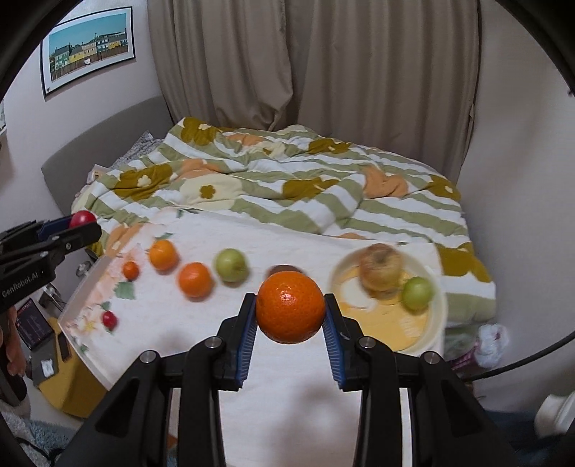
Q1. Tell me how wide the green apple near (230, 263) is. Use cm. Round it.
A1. 5 centimeters

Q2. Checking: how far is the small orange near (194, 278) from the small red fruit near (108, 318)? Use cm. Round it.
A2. 19 centimeters

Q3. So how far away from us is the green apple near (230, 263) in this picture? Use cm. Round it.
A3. 33 centimeters

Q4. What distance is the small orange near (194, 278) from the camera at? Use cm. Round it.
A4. 31 centimeters

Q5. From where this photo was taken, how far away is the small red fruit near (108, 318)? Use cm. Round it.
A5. 27 centimeters

